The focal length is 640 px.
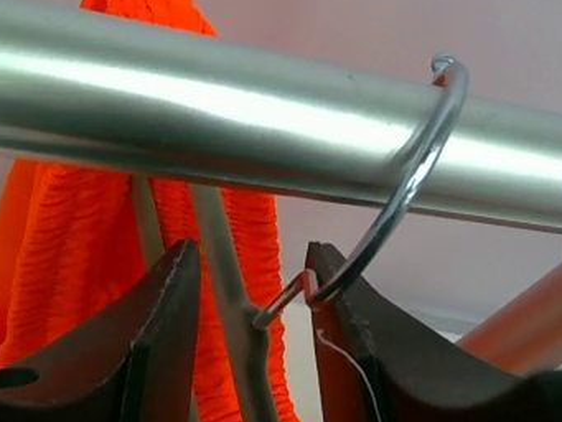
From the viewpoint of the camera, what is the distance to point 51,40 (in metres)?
0.075

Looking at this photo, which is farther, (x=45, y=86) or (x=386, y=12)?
(x=386, y=12)

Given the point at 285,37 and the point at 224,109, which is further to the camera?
the point at 285,37

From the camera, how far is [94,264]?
0.696ft

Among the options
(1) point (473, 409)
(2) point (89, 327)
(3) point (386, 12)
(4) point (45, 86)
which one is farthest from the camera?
(3) point (386, 12)

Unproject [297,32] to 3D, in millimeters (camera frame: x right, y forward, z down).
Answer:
(11, 416, -117)

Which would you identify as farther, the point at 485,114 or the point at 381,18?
the point at 381,18

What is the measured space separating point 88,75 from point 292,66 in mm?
28

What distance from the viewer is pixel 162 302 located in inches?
4.10

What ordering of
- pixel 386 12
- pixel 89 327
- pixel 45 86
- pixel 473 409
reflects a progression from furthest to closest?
1. pixel 386 12
2. pixel 89 327
3. pixel 45 86
4. pixel 473 409

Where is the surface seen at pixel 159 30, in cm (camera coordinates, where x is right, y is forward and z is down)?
(-1.6, 8.3, -2.4)

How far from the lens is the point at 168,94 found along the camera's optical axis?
3.13 inches

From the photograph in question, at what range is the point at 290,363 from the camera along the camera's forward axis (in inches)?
24.73

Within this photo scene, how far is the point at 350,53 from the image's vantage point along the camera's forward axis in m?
0.431

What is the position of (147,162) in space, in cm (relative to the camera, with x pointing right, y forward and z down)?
(-1.8, 8.4, -0.6)

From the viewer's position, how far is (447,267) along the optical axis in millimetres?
655

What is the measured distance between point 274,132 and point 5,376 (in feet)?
0.144

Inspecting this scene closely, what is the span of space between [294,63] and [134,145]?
2.5 centimetres

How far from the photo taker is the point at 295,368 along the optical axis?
627mm

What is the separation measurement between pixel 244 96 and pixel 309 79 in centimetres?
1.0

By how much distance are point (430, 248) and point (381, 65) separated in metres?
0.243

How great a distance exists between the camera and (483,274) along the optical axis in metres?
0.666

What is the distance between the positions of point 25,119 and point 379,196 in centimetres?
5.0
